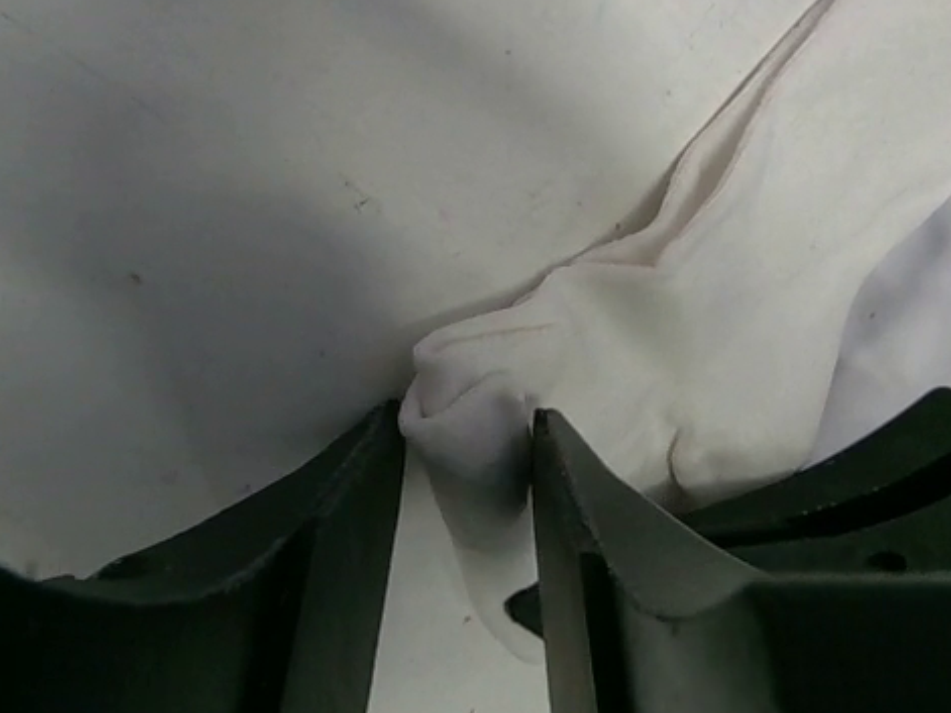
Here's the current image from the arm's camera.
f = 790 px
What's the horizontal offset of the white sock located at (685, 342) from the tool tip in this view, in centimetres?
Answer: Probably 4.8 centimetres to the right.
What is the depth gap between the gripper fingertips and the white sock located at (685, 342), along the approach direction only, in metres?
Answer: The white sock located at (685, 342): 0.026 metres.
